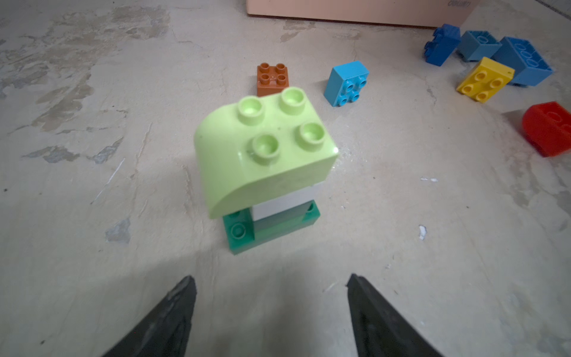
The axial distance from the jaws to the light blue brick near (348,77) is 0.135 m.
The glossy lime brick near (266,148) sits 0.065 m from the gripper's fingertips.
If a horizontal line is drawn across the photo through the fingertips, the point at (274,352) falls below it.
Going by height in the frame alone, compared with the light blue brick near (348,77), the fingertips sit lower.
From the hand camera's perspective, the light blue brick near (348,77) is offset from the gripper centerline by 0.079 m up.
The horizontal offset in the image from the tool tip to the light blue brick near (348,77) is 0.065 m right.
